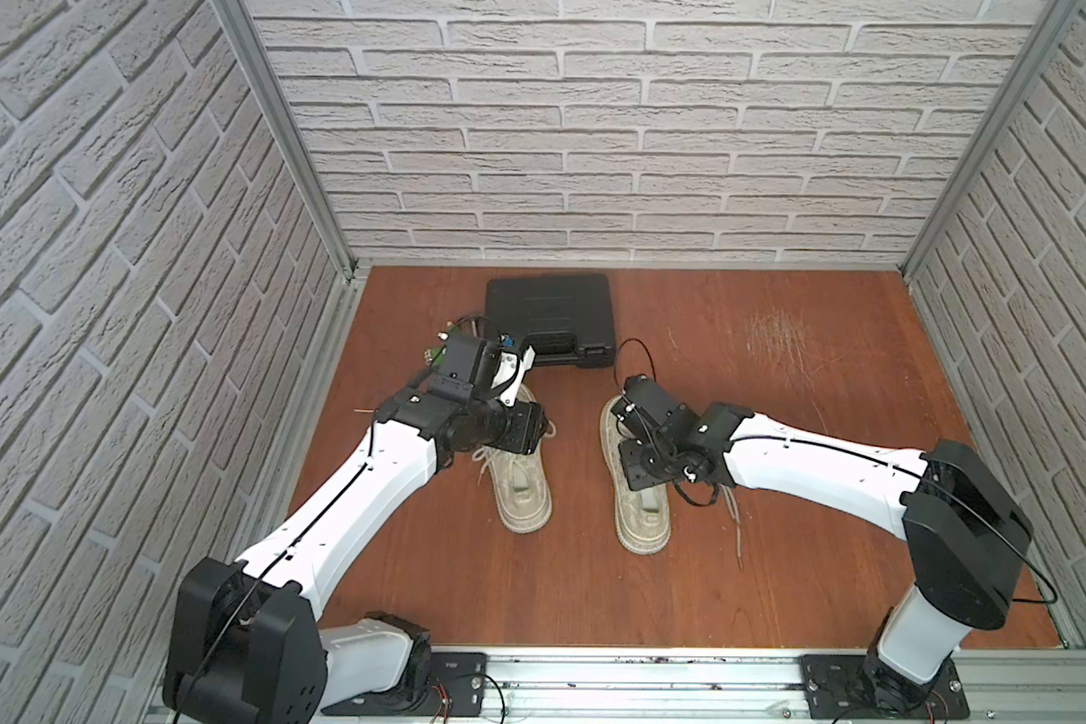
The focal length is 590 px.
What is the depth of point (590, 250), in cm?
125.2
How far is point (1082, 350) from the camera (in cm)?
82.3
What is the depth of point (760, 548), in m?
0.874
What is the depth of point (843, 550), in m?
0.872
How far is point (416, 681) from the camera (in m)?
0.664
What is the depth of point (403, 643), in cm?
63.6
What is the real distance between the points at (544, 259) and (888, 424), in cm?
73.0
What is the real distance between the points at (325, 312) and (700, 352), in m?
0.754
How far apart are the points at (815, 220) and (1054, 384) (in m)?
0.491
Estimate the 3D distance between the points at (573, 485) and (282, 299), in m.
0.601
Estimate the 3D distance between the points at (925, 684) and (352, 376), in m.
0.946
